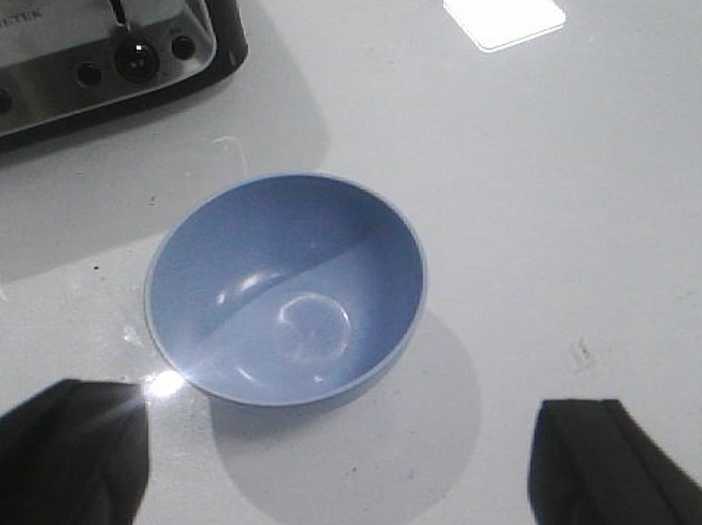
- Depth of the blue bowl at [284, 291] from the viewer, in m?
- ~0.395 m
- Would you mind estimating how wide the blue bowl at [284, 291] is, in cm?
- ~13.1 cm
